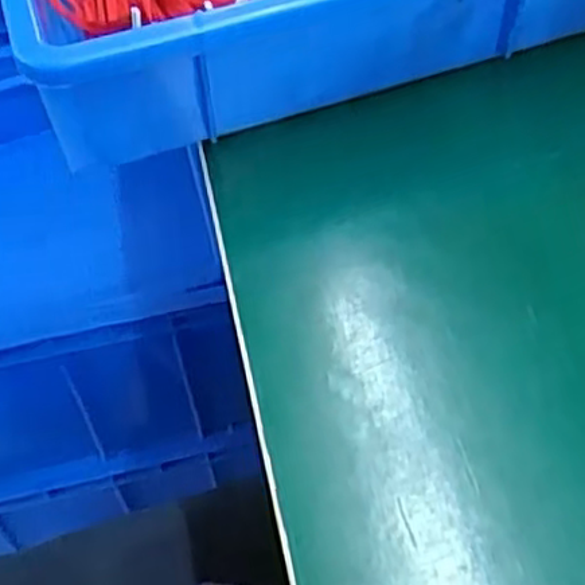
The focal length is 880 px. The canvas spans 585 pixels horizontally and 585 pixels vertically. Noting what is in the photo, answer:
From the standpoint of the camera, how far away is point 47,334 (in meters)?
0.695

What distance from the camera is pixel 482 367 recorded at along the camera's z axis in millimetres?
324

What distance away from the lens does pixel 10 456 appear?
0.836 meters

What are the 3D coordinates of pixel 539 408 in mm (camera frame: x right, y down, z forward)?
(85, 39, 313)

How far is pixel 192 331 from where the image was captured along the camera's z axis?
2.409 ft

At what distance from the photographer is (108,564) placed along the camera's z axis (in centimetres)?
48.0

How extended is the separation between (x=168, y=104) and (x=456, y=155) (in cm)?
12.8

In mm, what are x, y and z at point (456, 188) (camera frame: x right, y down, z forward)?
(70, -44, 374)

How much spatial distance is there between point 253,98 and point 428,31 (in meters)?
0.083

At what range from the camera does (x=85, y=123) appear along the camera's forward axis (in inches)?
13.96

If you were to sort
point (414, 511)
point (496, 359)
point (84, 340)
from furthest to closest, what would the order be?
point (84, 340), point (496, 359), point (414, 511)

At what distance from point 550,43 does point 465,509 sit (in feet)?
0.788

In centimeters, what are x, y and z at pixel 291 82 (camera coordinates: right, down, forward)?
(-0.1, -9.2, 37.7)

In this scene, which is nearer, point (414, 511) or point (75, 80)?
point (414, 511)

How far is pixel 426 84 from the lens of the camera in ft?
1.336

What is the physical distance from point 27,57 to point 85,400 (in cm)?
50.8

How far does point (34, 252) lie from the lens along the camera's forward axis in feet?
2.661

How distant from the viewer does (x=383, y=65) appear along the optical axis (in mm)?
389

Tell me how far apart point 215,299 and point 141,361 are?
4.12 inches

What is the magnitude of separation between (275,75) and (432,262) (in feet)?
0.340

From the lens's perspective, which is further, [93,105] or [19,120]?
[19,120]

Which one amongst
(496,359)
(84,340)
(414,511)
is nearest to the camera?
(414,511)

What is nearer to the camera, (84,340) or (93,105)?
(93,105)
